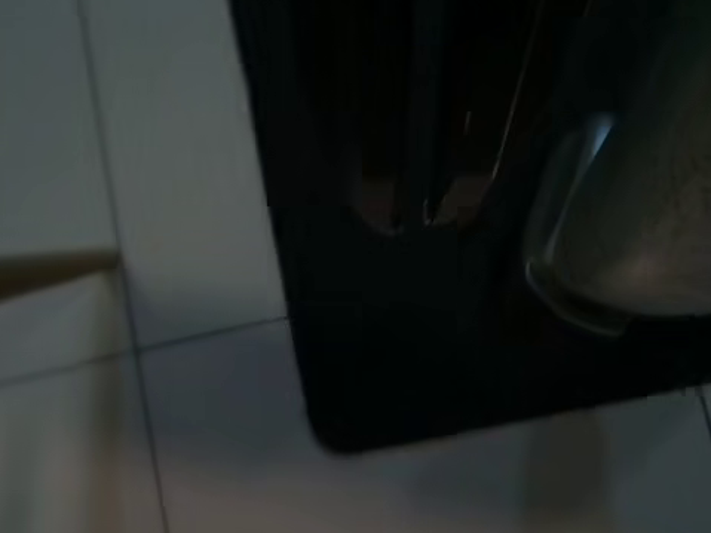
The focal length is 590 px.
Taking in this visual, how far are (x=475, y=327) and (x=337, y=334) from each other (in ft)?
0.443

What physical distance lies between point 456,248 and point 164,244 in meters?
0.306

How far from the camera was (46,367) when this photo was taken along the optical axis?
0.632 metres

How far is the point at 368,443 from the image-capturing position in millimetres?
565

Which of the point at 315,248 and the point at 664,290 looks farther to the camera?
the point at 315,248

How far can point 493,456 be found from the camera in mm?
546

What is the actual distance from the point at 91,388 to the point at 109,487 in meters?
0.105

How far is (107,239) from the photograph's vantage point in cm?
64.0

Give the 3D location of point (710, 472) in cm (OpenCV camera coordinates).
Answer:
(32.0, 18.6, 51.6)

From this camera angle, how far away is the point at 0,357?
64.3 cm

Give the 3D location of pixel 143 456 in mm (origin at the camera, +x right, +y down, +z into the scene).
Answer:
(-220, 197, 602)

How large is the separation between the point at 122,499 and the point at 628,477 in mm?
500

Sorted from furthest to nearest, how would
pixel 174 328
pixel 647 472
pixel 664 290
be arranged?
pixel 174 328
pixel 647 472
pixel 664 290

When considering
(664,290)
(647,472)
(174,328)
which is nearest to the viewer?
(664,290)

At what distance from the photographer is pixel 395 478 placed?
55.7 cm

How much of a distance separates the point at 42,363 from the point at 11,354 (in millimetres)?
40

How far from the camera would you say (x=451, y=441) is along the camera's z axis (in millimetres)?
554

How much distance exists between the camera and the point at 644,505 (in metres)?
0.521

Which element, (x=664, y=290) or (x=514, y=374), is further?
(x=514, y=374)

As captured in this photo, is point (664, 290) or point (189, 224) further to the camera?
point (189, 224)

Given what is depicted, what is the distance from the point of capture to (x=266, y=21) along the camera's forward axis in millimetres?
639

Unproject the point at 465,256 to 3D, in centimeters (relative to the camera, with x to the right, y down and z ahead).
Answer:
(10.7, -1.0, 57.1)

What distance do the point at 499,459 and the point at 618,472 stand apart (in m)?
0.108
